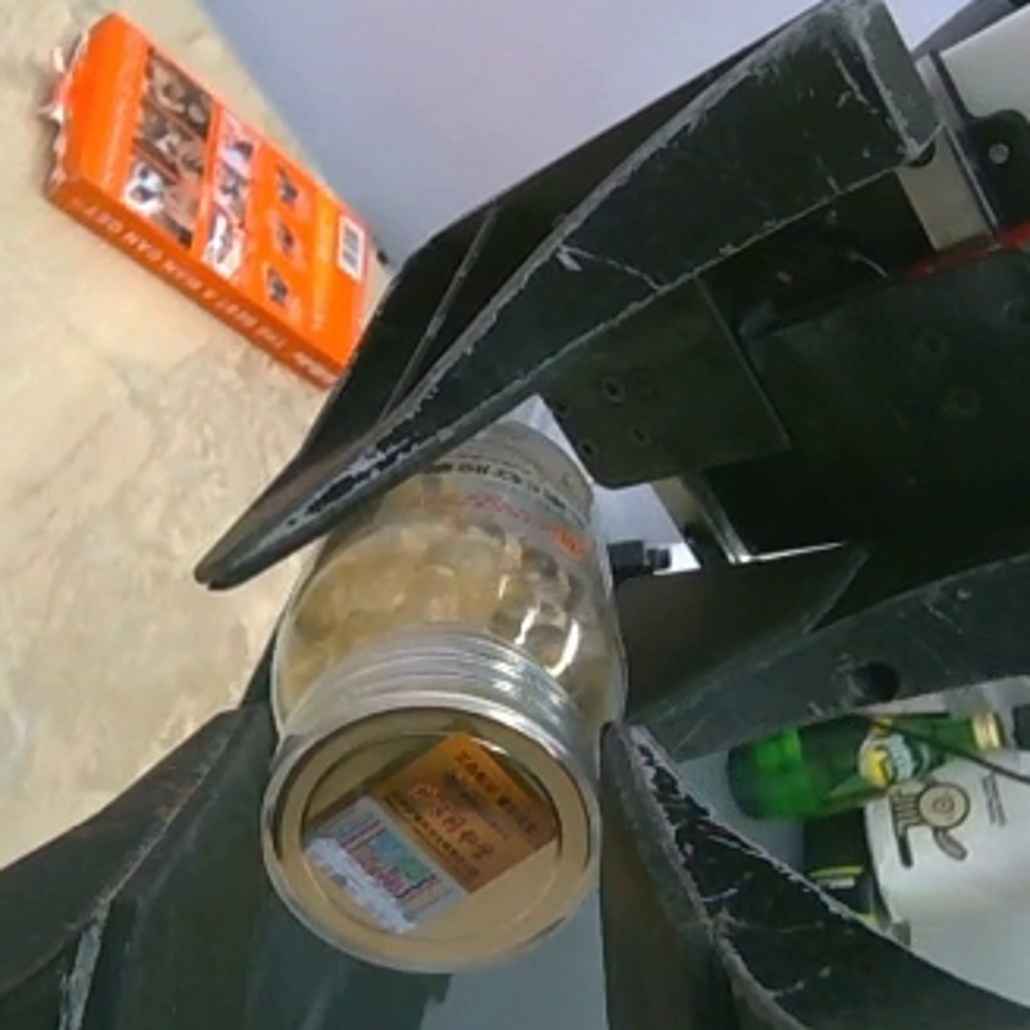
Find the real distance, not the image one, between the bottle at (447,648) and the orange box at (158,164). 17.7 in or so.
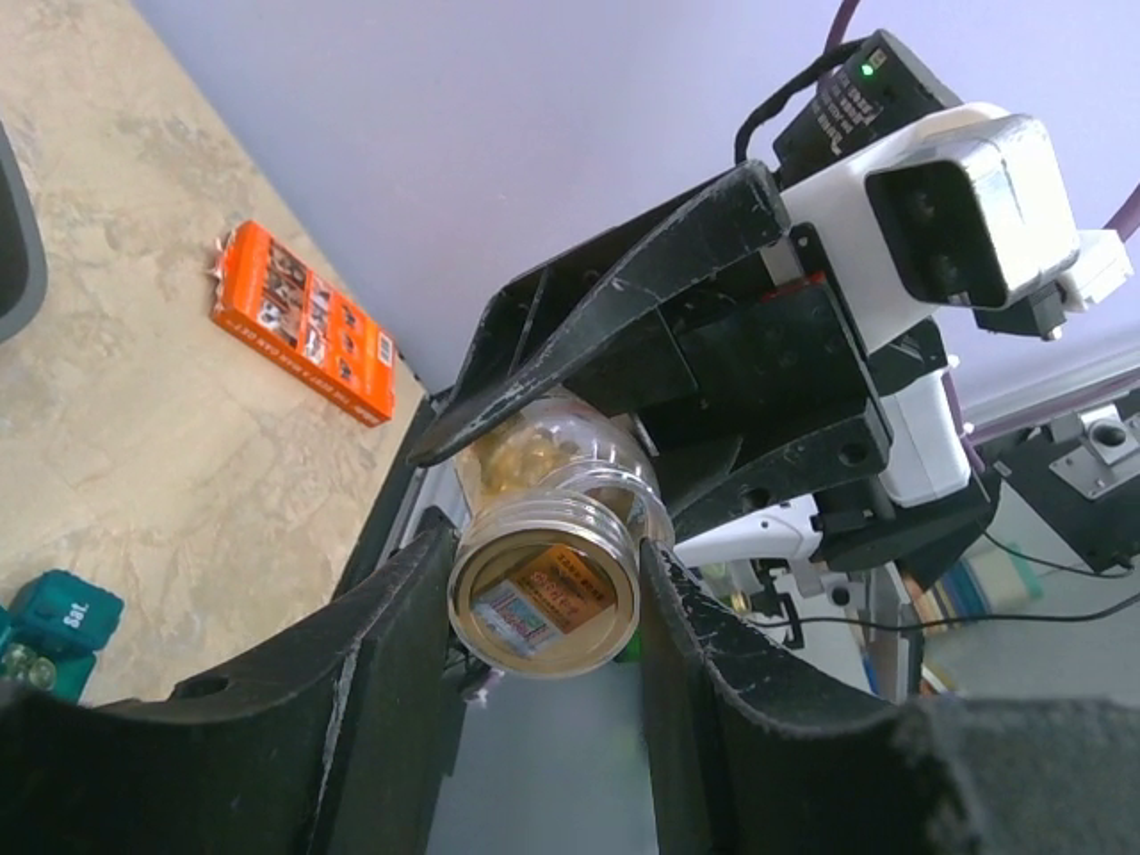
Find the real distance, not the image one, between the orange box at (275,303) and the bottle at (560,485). 18.2 in or so.
